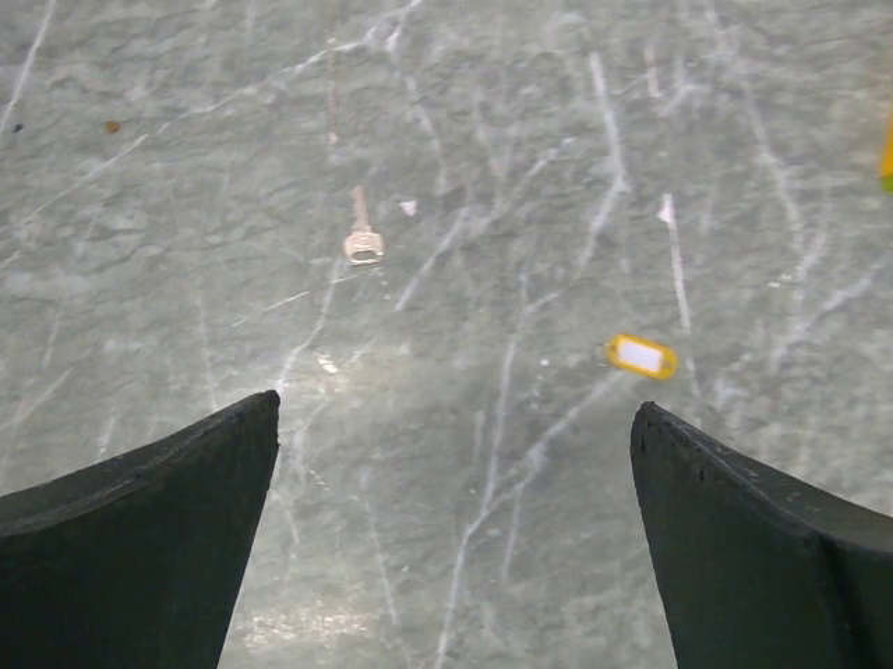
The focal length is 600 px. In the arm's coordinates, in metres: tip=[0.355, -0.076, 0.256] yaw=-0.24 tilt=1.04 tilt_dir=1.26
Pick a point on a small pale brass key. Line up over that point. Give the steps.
Small pale brass key: at (362, 241)
Going straight down, the gripper lands at: (422, 420)
Gap right in the image ≈ -0.043 m
Gap up in the image ≈ 0.115 m
Image right, in the arm's axes = (cos(yaw), sin(yaw)) = (cos(-0.24), sin(-0.24)) = (0.971, -0.238)
Image up, in the arm's axes = (-sin(yaw), cos(yaw)) = (0.238, 0.971)
Move = gap right · image right + gap up · image up = -0.043 · (0.971, -0.238) + 0.115 · (0.238, 0.971) = (-0.014, 0.122) m
Goal = tip + move = (0.355, -0.076) + (-0.014, 0.122) = (0.341, 0.046) m
Length of the move = √((-0.014)² + 0.122²) = 0.123 m
Already lined up (within 0.02 m)? 0.123 ≥ 0.02, so no
